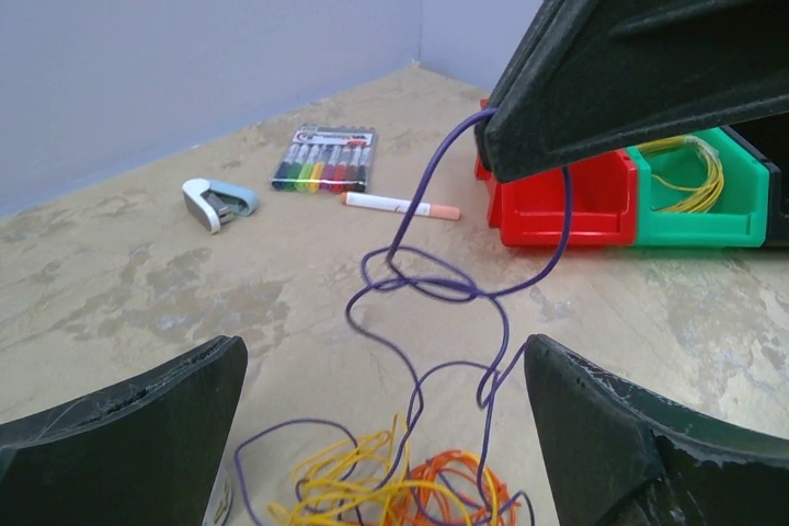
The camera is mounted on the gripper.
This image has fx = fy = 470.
If the hand sits mid-frame, which side of it, right or left, has less room to spare because of the white stapler? Format: JSON -> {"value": "left"}
Which side should I shove the white stapler from, left or right, so it slides out of the frame across the more distant side edge? Format: JSON -> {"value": "left"}
